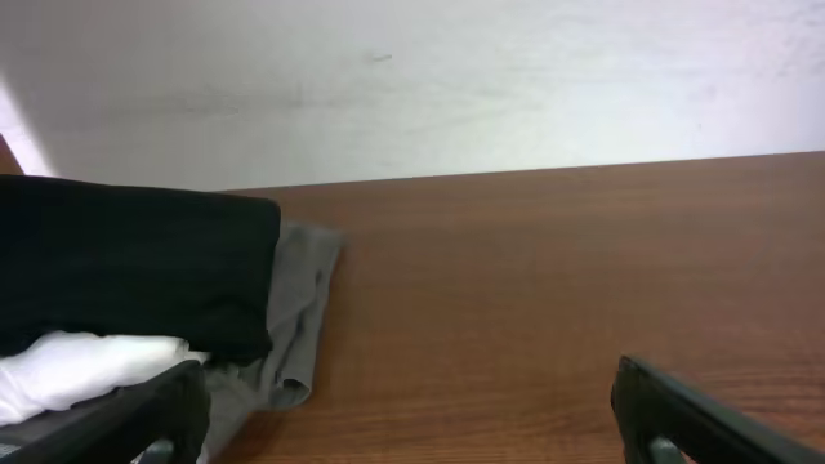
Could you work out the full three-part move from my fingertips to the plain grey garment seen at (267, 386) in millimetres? 96 mm to the left, 141 mm down and 132 mm forward
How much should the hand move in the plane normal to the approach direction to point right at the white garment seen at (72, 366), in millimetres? 197 mm to the left and 103 mm down
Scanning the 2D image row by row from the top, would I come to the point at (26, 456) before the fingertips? No
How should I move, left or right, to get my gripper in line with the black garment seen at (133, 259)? Left
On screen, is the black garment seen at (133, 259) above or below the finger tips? Above
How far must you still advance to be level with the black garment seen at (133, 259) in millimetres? 170 mm
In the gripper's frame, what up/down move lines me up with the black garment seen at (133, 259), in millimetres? 66 mm down
